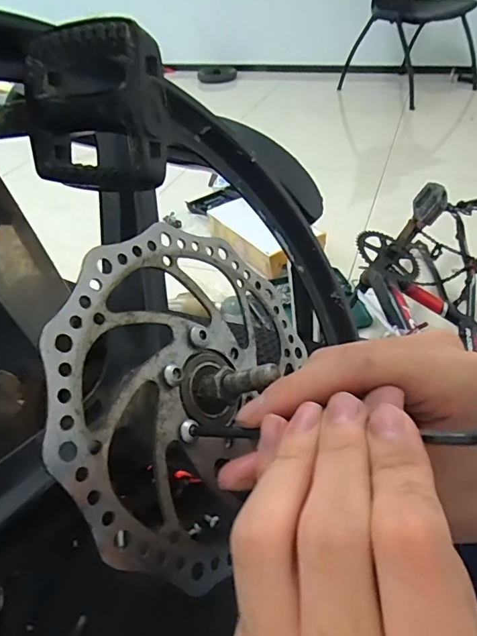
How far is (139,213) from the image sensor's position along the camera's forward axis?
278mm

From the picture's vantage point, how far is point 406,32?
2324 mm

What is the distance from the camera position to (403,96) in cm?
251.1

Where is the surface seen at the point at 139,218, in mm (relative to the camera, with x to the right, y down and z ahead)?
(-58, -59, 278)

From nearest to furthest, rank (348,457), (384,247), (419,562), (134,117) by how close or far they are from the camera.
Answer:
(419,562) < (348,457) < (134,117) < (384,247)

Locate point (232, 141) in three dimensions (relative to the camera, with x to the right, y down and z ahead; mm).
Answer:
(-4, -128, 343)

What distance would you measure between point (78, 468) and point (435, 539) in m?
0.112

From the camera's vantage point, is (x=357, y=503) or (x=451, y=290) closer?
(x=357, y=503)

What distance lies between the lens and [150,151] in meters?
0.230

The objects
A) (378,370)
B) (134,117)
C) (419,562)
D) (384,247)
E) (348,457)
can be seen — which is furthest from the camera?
(384,247)

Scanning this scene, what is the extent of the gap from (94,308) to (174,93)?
19.5 centimetres

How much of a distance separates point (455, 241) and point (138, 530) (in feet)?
4.114

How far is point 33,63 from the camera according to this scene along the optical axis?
0.235 m

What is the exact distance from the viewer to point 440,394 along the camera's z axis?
0.539 ft

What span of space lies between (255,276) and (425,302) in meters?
0.910

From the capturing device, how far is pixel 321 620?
106 millimetres

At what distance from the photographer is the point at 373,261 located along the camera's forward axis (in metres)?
1.039

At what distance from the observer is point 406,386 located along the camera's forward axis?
16.5 cm

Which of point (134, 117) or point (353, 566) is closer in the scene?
point (353, 566)

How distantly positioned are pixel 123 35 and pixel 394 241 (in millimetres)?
935

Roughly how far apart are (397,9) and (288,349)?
253.3 centimetres

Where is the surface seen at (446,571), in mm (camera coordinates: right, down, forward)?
(45, 55, 104)

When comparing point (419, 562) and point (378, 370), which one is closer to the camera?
point (419, 562)
